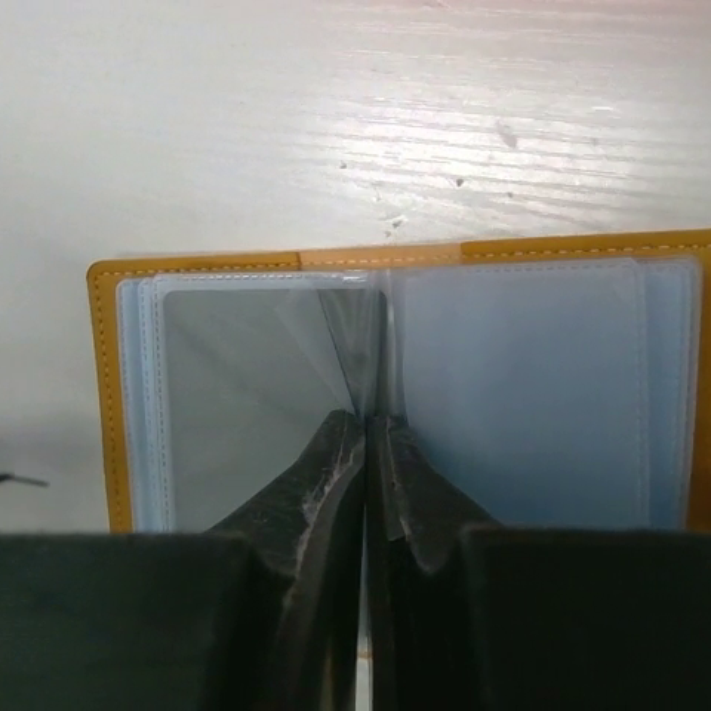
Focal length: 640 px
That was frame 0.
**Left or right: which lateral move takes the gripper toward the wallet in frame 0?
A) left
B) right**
B) right

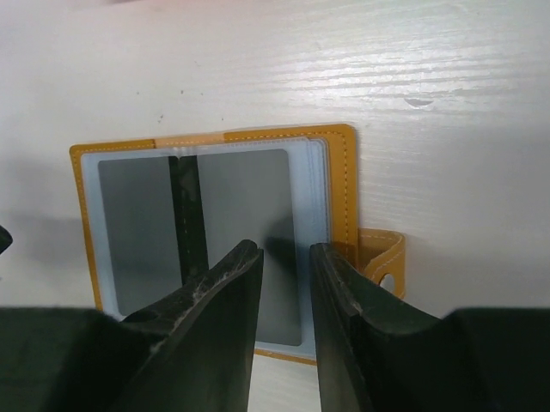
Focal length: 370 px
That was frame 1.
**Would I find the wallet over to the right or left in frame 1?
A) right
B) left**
B) left

